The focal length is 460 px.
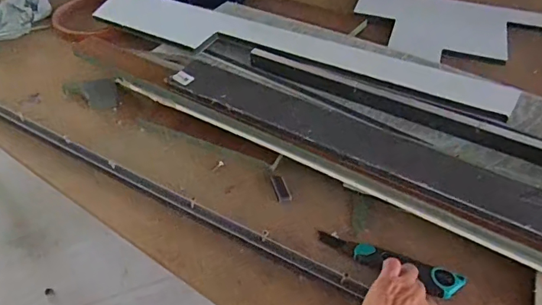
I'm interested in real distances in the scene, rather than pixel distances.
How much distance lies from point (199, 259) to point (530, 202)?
1.438ft

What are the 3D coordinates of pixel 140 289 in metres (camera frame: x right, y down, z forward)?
(-0.338, 0.355, 1.187)

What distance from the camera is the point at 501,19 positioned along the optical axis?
0.97m

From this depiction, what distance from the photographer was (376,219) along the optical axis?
25.52 inches

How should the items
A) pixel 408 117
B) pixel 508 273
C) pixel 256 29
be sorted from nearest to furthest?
pixel 508 273, pixel 408 117, pixel 256 29

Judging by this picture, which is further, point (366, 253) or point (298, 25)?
point (298, 25)

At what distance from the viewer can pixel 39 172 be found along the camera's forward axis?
0.71 m

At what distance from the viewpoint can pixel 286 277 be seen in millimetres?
599

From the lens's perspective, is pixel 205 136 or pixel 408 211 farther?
pixel 205 136

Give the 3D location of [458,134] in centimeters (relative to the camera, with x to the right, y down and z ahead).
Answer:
(28.8, -2.8, 71.2)

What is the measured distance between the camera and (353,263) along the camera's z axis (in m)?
0.60

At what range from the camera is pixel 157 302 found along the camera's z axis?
1179mm

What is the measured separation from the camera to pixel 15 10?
97.3 centimetres

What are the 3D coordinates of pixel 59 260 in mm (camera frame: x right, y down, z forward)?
(-557, 284, 1197)

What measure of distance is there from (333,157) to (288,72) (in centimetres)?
21.6

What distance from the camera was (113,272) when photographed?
3.925 feet

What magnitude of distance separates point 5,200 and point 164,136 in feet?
2.52

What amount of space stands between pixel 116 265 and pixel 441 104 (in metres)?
0.92

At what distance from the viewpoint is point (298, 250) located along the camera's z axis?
63.2 centimetres

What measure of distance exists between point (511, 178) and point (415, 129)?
0.16 meters

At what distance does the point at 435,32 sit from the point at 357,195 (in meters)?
0.45

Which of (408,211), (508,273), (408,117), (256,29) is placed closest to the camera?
(508,273)

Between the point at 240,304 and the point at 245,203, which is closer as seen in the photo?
the point at 240,304
